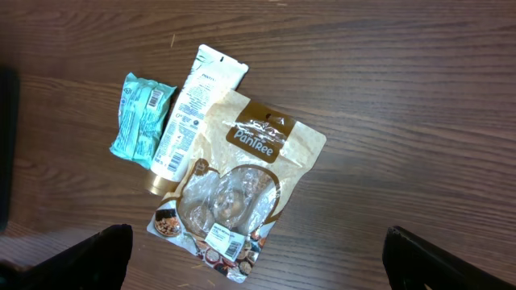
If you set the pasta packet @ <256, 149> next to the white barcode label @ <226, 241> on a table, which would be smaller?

the white barcode label

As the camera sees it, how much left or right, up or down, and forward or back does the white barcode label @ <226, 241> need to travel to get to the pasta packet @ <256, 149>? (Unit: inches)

1.5 inches right, 4.7 inches up, 0.3 inches back

